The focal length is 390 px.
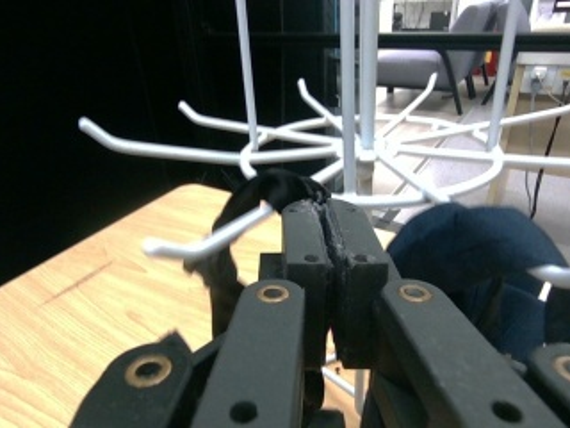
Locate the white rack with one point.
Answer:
(374, 152)

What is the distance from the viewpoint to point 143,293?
1.299ft

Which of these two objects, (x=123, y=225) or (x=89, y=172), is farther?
(x=89, y=172)

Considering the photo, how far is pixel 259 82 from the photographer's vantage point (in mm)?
1343

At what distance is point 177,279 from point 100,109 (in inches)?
36.94

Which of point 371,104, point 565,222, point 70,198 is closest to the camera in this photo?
point 371,104

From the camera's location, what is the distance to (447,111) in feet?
10.105

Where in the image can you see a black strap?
[257,202]

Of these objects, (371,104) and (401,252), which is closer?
(401,252)

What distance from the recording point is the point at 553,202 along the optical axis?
172.0 cm

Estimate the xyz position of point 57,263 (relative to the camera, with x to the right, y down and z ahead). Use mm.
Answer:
(-266, 58, 455)

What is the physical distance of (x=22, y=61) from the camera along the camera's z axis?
0.948 metres

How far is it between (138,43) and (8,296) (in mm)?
1019

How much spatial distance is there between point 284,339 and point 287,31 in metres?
1.285

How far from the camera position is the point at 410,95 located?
362.9 centimetres

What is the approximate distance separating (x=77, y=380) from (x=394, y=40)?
1015 millimetres

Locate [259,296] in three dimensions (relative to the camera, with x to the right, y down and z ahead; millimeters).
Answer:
(-5, 15, 68)

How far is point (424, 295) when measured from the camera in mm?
71

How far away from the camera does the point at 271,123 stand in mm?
1399
